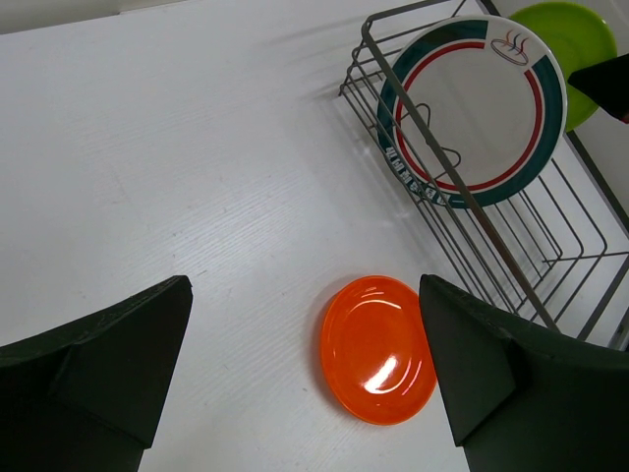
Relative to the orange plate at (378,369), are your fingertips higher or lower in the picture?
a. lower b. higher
b
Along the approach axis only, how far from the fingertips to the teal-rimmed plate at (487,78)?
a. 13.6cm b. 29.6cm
b
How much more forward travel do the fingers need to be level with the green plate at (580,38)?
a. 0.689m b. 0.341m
b
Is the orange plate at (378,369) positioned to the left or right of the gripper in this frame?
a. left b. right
b
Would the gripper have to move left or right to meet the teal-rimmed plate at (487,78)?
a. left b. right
b
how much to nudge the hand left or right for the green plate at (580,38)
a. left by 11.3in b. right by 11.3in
b
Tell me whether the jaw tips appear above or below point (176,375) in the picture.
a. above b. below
a
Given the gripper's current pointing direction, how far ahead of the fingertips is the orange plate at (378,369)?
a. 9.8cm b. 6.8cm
b
